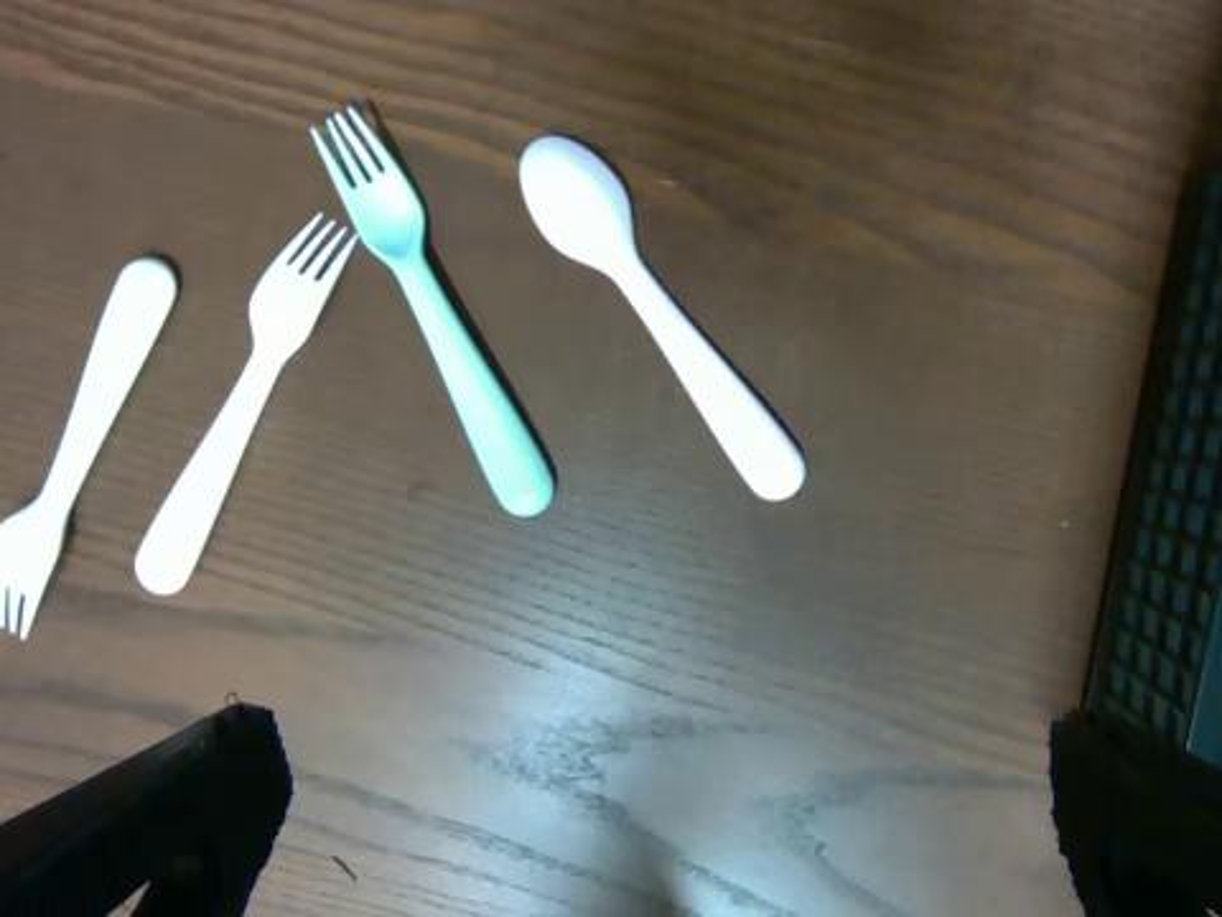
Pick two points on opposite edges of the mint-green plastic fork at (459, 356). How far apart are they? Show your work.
True size ≈ 16.7 cm
Opposite edges: (337, 112), (537, 513)
Size in pixels = √((537 - 337)² + (513 - 112)²) = 448 px
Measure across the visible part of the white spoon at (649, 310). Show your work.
True size ≈ 16.0 cm
Opposite edges: (536, 141), (777, 500)
Size in pixels = √((777 - 536)² + (500 - 141)²) = 432 px
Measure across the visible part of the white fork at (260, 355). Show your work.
True size ≈ 16.0 cm
Opposite edges: (146, 586), (327, 221)
Size in pixels = √((327 - 146)² + (586 - 221)²) = 407 px
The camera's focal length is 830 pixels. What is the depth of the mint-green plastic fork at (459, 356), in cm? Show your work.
Distance = focal length × true size / size in pixels = 830 × 16.7 / 448 = 30.9 cm
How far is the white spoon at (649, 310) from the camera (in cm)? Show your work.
Distance = focal length × true size / size in pixels = 830 × 16.0 / 432 = 30.7 cm
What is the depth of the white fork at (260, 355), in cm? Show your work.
Distance = focal length × true size / size in pixels = 830 × 16.0 / 407 = 32.6 cm
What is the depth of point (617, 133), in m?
0.304
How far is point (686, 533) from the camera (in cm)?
31.4
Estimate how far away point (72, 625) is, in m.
0.327
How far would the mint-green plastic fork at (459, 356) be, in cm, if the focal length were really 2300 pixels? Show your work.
Distance = focal length × true size / size in pixels = 2300 × 16.7 / 448 = 85.7 cm
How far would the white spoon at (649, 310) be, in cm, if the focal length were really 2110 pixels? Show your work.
Distance = focal length × true size / size in pixels = 2110 × 16.0 / 432 = 78.1 cm
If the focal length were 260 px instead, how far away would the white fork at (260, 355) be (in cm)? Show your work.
Distance = focal length × true size / size in pixels = 260 × 16.0 / 407 = 10.2 cm
